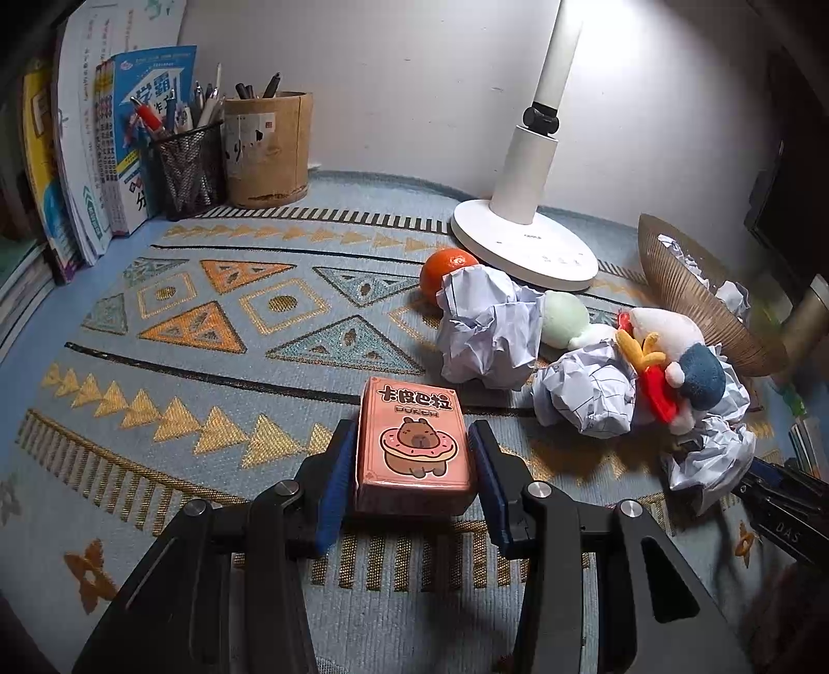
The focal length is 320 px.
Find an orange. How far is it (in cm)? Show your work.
Position in the image: (441, 263)
Endpoints: (421, 292), (463, 250)
Apparent size = sqrt((463 - 421)^2 + (292 - 250)^2) = 59 px
True size ≈ 3.8 cm
Depth = focal length * true size / apparent size = 320 * 3.8 / 59 = 20.6 cm
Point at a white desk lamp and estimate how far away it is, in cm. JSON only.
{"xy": [505, 233], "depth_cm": 27.8}
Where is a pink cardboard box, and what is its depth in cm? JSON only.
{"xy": [413, 454], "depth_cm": 10.1}
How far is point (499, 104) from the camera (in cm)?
27.5
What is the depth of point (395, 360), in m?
0.174
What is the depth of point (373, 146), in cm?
32.1
